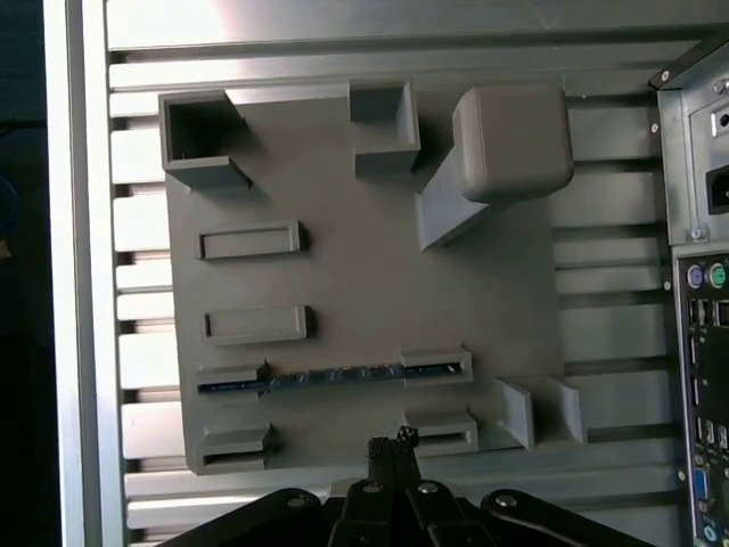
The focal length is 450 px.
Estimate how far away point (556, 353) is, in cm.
25.7
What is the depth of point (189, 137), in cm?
24.2
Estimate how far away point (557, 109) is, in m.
0.120
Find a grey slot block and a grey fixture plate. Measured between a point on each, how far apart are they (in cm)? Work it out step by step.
Grey slot block: at (256, 238), depth ≈ 24.6 cm
Grey fixture plate: at (381, 299), depth ≈ 25.5 cm
Gap across the image ≈ 7.6 cm
Depth gap = 25.5 - 24.6 = 0.9 cm
Straight-line distance = sqrt(gap across the image^2 + depth gap^2) = sqrt(7.6^2 + 0.9^2) = 7.7 cm
